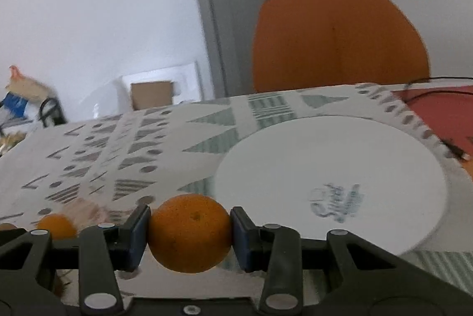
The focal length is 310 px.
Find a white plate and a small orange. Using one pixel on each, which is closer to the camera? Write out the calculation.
White plate: pixel (317, 175), depth ≈ 29.1 cm
Small orange: pixel (190, 227), depth ≈ 11.3 cm
Depths: 11.3 < 29.1
Closer: small orange
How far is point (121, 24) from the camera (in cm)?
168.3
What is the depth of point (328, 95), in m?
0.472
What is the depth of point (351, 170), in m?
0.282
